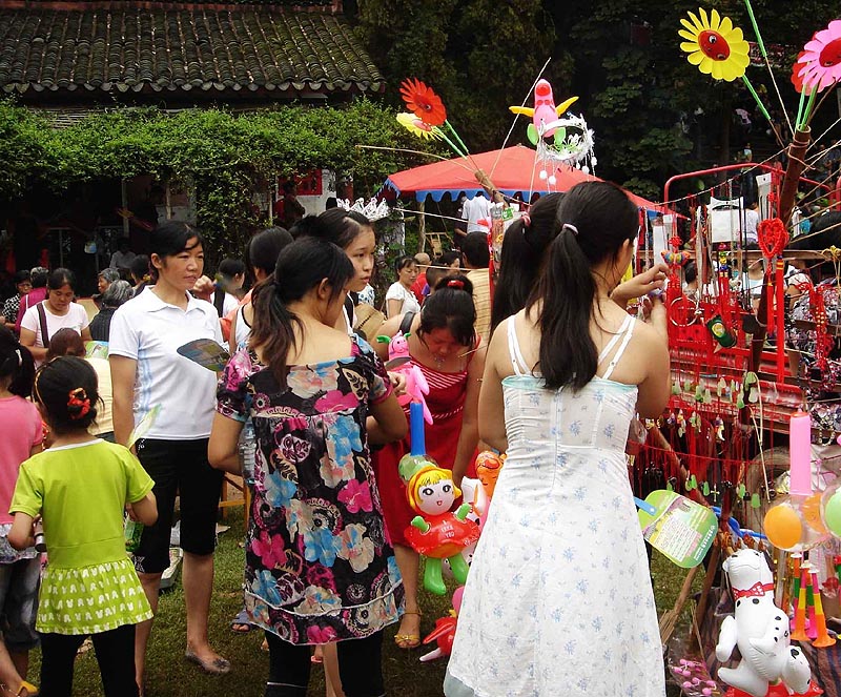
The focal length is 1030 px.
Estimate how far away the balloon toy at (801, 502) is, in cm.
285.7
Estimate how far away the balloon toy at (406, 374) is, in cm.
343.9
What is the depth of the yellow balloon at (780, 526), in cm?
285.5
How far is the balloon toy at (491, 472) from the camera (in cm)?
351.4
